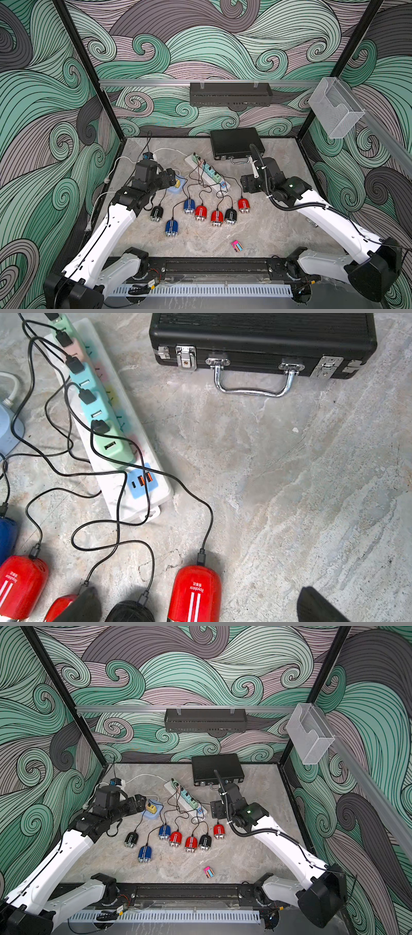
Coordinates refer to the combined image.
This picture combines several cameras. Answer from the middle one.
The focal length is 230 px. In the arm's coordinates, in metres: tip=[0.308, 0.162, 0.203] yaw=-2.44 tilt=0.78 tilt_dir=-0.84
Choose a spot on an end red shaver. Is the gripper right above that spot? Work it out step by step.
End red shaver: pixel (195, 600)
Where the gripper would land: (201, 570)
Gap right in the picture ≈ -0.007 m
Gap up in the picture ≈ -0.028 m
Picture right, in the arm's axes = (cos(yaw), sin(yaw)) = (cos(-2.44), sin(-2.44)) = (-0.764, -0.645)
Picture up, in the arm's axes = (-sin(yaw), cos(yaw)) = (0.645, -0.764)
Move = gap right · picture right + gap up · picture up = -0.007 · (-0.764, -0.645) + (-0.028) · (0.645, -0.764) = (-0.013, 0.026) m
Target = tip + move = (0.308, 0.162) + (-0.013, 0.026) = (0.295, 0.188) m
Length of the move = √((-0.013)² + 0.026²) = 0.029 m
Lined up (within 0.02 m)? 0.029 ≥ 0.02, so no
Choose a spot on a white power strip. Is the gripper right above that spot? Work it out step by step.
White power strip: pixel (160, 496)
Where the gripper would land: (201, 570)
Gap right in the picture ≈ -0.050 m
Gap up in the picture ≈ 0.080 m
Picture right, in the arm's axes = (cos(yaw), sin(yaw)) = (cos(-2.44), sin(-2.44)) = (-0.764, -0.645)
Picture up, in the arm's axes = (-sin(yaw), cos(yaw)) = (0.645, -0.764)
Move = gap right · picture right + gap up · picture up = -0.050 · (-0.764, -0.645) + 0.080 · (0.645, -0.764) = (0.090, -0.029) m
Target = tip + move = (0.308, 0.162) + (0.090, -0.029) = (0.398, 0.133) m
Length of the move = √(0.090² + (-0.029)²) = 0.095 m
Lined up (within 0.02 m)? 0.095 ≥ 0.02, so no
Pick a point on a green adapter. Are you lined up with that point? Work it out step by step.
Green adapter: pixel (110, 443)
Where the gripper would land: (201, 570)
Gap right in the picture ≈ -0.099 m
Gap up in the picture ≈ 0.126 m
Picture right, in the arm's axes = (cos(yaw), sin(yaw)) = (cos(-2.44), sin(-2.44)) = (-0.764, -0.645)
Picture up, in the arm's axes = (-sin(yaw), cos(yaw)) = (0.645, -0.764)
Move = gap right · picture right + gap up · picture up = -0.099 · (-0.764, -0.645) + 0.126 · (0.645, -0.764) = (0.157, -0.032) m
Target = tip + move = (0.308, 0.162) + (0.157, -0.032) = (0.465, 0.130) m
Length of the move = √(0.157² + (-0.032)²) = 0.160 m
Lined up (within 0.02 m)? 0.160 ≥ 0.02, so no
